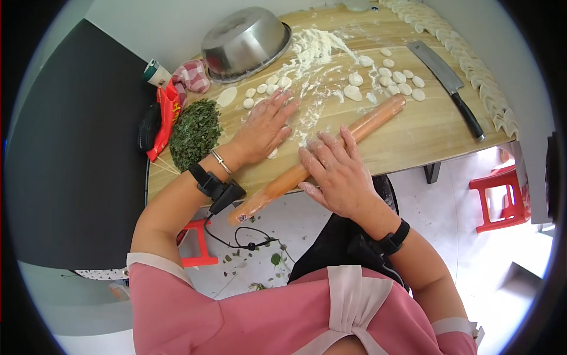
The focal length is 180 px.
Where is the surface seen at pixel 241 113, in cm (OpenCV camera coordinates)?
(-9.6, -14.9, 39.9)

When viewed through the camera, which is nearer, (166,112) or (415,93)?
(415,93)

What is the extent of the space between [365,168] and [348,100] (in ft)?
0.484

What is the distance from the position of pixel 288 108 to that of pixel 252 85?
0.558 ft

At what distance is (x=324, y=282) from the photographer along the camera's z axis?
0.244 metres

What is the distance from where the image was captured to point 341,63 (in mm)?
340

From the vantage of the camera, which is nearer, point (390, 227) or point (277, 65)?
point (390, 227)

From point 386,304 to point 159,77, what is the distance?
842 mm

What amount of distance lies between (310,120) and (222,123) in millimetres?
215

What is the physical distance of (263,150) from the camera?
1.071 ft

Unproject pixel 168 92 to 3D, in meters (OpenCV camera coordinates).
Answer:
(-0.332, -0.248, 0.411)

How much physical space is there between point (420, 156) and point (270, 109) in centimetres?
29.1

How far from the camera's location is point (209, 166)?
0.954ft

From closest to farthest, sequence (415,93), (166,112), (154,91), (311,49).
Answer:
(415,93)
(311,49)
(166,112)
(154,91)

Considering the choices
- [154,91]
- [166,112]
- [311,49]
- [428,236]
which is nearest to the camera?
[311,49]

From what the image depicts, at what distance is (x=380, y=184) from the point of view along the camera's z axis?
392 mm

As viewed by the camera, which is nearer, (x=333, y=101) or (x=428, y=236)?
(x=333, y=101)

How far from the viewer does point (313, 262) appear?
453 mm

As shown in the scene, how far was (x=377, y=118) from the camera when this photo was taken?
0.269 metres

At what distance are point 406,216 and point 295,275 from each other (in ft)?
2.491

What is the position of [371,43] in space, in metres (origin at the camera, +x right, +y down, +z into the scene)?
(0.225, -0.337, 0.326)

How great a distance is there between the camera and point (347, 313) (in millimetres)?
172

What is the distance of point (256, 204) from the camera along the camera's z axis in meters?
0.311
